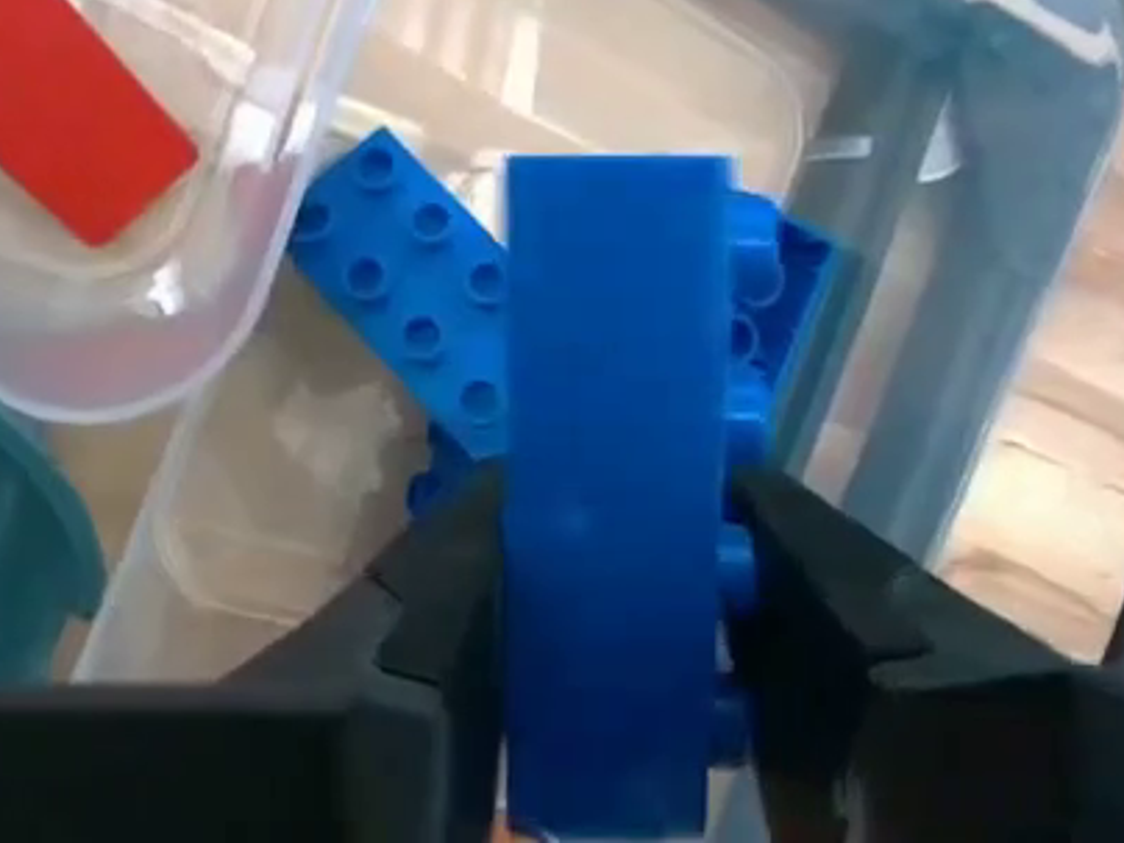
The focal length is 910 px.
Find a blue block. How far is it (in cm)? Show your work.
Pixel: (619, 218)
Endpoints: (507, 495), (722, 497)
Size in pixels = sqrt((722 - 507)**2 + (497 - 495)**2) = 215 px
Physical size ~ 1.9 cm
Depth = focal length * physical size / size in pixels = 910 * 1.9 / 215 = 8.0 cm
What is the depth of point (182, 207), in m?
0.191
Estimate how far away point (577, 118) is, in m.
0.223
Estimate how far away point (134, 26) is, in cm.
18.4
